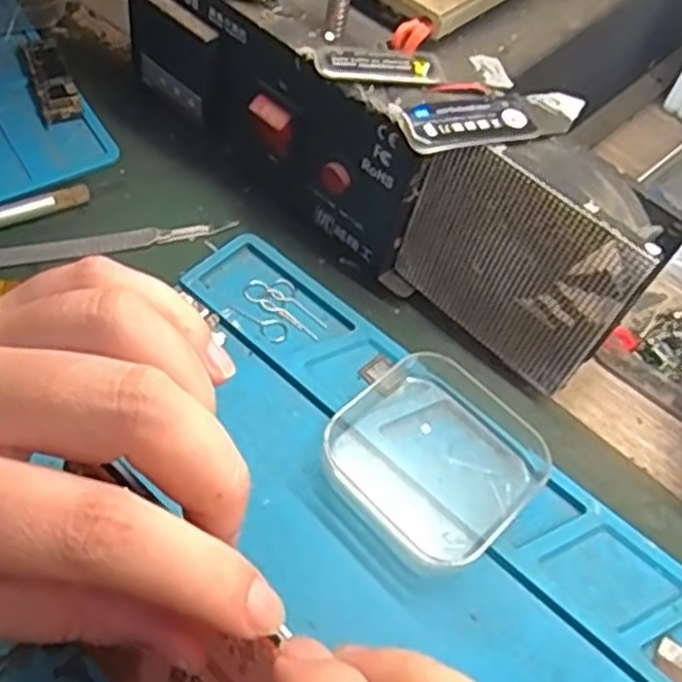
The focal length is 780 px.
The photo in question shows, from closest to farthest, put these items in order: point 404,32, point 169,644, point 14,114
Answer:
point 169,644, point 404,32, point 14,114

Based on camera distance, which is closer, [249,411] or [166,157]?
[249,411]

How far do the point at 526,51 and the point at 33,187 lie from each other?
0.690 ft

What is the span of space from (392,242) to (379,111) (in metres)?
0.059

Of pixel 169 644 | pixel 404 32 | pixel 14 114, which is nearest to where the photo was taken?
pixel 169 644

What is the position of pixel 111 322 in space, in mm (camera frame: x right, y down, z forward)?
(-50, -4, 165)

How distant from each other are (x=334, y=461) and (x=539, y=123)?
13.4cm

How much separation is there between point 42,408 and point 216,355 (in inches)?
2.02

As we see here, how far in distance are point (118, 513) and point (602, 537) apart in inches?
7.14

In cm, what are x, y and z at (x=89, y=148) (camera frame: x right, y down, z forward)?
(-11.8, -9.0, 34.9)

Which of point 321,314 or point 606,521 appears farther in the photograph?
point 321,314

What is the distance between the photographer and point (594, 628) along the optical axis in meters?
0.259

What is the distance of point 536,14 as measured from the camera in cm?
30.6

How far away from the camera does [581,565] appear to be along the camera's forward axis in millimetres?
269

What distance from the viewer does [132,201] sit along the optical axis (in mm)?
336

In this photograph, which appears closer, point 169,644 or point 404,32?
point 169,644

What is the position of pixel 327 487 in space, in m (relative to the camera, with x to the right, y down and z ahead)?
(-0.005, 0.050, 0.273)

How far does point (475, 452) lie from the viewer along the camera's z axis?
288 mm

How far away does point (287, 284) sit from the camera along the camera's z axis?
1.049ft

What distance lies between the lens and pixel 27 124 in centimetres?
34.9

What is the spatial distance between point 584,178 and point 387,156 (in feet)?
0.216

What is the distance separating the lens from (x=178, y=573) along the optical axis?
15.6 centimetres

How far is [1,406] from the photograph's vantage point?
0.510ft
